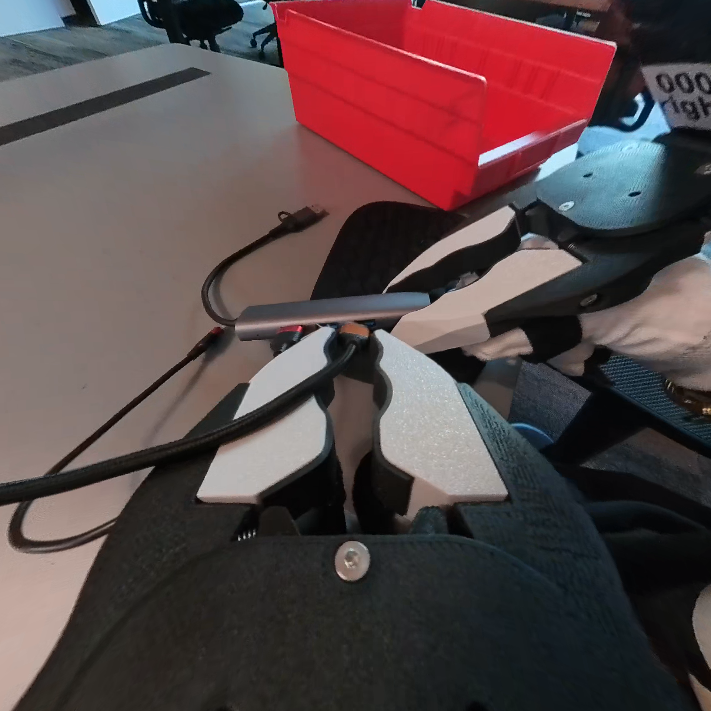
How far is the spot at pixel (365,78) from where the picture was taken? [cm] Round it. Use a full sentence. The spot at pixel (365,78) lies at roughly 27 centimeters from the camera.
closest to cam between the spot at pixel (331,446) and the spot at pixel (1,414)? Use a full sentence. Measured from the camera, the closer of the spot at pixel (331,446) and the spot at pixel (1,414) is the spot at pixel (331,446).
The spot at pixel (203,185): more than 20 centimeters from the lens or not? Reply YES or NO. YES
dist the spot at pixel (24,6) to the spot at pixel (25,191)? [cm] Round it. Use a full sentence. In the real scene, the spot at pixel (24,6) and the spot at pixel (25,191) are separated by 497 centimeters, point to point.
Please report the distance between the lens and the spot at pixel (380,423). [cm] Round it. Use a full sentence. In camera coordinates, the spot at pixel (380,423) has a depth of 8 centimeters.
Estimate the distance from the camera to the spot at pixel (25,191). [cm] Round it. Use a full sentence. The z-distance from the camera to the spot at pixel (25,191) is 28 centimeters.
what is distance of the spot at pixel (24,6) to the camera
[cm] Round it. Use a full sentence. Along the camera's viewing axis, the spot at pixel (24,6) is 284 centimeters out.
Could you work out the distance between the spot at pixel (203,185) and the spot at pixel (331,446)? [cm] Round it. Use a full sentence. Measured point to point, the spot at pixel (203,185) and the spot at pixel (331,446) are 33 centimeters apart.
